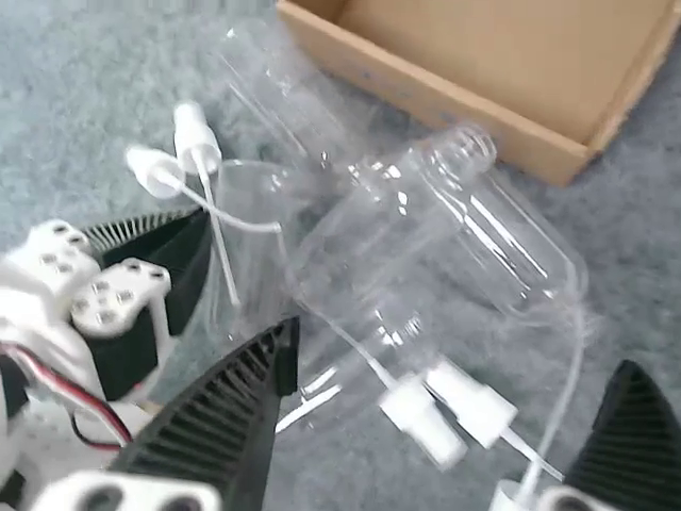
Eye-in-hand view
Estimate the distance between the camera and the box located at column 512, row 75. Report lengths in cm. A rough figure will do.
Around 25 centimetres
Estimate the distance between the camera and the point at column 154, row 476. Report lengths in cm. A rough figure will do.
Around 8 centimetres
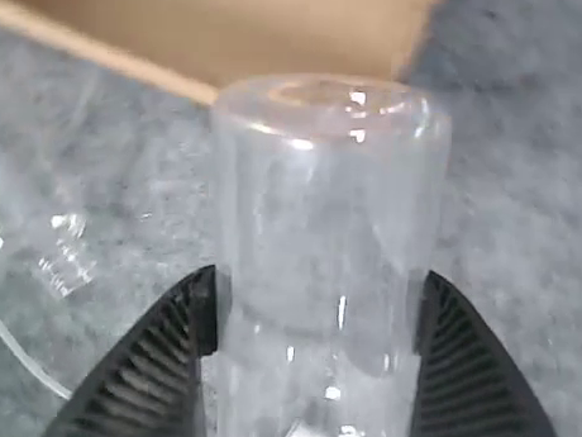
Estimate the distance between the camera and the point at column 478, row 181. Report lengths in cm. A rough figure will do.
Around 20 centimetres
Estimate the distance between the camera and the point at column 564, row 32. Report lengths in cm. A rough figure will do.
Around 19 centimetres
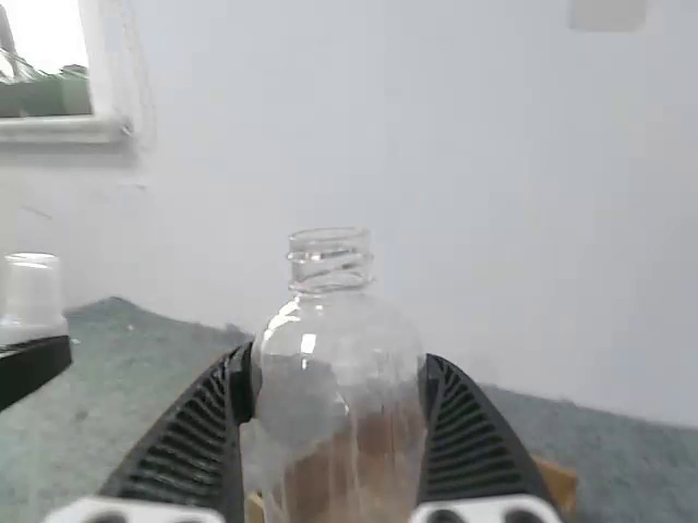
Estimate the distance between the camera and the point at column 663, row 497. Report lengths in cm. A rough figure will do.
Around 34 centimetres
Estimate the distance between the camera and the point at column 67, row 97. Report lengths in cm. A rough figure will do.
Around 70 centimetres
